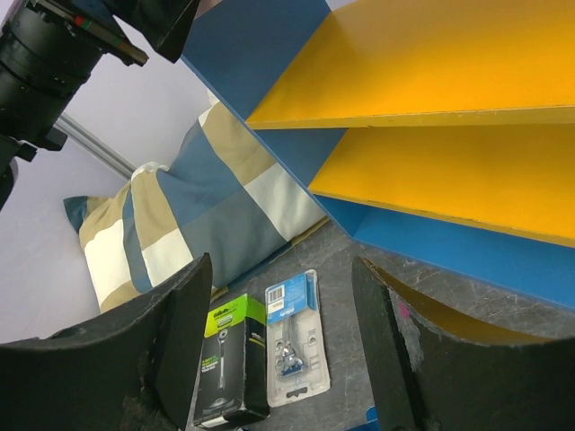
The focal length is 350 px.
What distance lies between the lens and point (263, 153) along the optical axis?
0.591 meters

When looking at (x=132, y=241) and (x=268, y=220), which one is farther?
(x=132, y=241)

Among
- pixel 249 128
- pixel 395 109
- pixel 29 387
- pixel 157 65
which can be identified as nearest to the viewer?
pixel 29 387

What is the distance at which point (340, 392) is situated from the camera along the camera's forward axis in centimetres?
44.3

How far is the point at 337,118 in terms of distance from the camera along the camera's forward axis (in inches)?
11.76

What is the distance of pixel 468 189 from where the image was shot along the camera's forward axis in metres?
0.330

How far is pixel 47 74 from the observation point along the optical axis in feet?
0.846

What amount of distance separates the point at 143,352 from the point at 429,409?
0.204 feet

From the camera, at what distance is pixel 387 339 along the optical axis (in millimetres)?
99

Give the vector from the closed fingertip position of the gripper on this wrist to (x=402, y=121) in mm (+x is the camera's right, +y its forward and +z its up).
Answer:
(85, 102, 89)

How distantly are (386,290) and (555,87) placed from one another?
0.161m

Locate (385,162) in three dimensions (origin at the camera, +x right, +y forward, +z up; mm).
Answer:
(121, 426, 65)

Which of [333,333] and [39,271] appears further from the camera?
[39,271]

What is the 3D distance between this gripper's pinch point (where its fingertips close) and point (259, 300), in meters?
0.508

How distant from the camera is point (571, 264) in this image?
1.185 feet

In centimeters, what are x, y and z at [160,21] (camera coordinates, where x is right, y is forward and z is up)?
(-9.5, 26.3, 14.7)

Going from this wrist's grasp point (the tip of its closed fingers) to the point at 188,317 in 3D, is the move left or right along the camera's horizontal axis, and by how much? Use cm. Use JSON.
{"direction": "left", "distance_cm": 2.9}

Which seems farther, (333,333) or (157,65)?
(157,65)

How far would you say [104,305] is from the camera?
0.729m

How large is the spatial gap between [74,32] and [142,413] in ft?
0.817

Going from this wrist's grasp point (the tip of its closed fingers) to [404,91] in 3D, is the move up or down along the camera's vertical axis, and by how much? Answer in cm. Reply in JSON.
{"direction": "up", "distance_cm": 11.4}

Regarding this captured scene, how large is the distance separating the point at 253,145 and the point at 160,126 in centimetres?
34.8

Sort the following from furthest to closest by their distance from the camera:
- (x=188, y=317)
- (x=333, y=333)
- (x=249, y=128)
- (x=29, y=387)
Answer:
(x=333, y=333), (x=249, y=128), (x=188, y=317), (x=29, y=387)

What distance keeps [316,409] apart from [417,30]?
1.446ft

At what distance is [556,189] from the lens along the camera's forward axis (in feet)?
0.918

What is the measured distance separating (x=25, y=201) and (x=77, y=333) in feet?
2.828

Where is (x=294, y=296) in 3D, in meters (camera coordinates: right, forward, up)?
(0.013, 0.562, -0.129)
